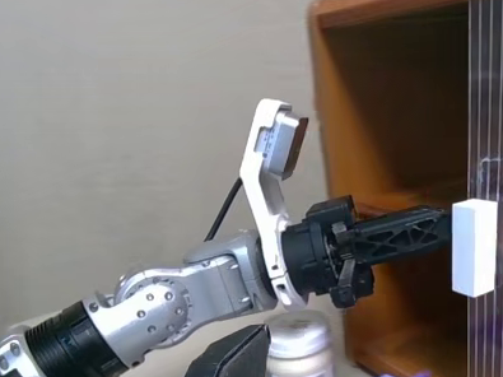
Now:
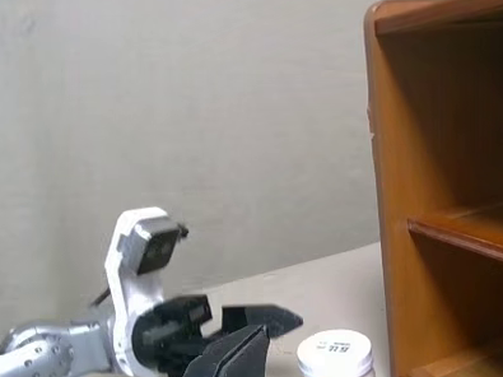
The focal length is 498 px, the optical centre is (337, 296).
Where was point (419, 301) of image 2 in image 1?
hidden
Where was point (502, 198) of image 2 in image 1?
[440, 180]
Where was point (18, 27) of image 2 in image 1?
out of view
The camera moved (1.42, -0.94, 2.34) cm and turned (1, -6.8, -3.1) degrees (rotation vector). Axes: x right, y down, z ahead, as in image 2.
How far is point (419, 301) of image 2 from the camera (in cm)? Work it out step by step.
In image 1: hidden, so can't triangulate
Depth: about 44.4 cm
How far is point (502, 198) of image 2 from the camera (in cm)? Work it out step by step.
In image 1: (440, 180)
Lens distortion: small
With the camera's turn undone = (440, 180) rotated by (-1, 6.8, 3.1) degrees = (509, 193)
Shift in x = 509 - 502 = 7 px, too small to triangulate
Depth: about 46.0 cm
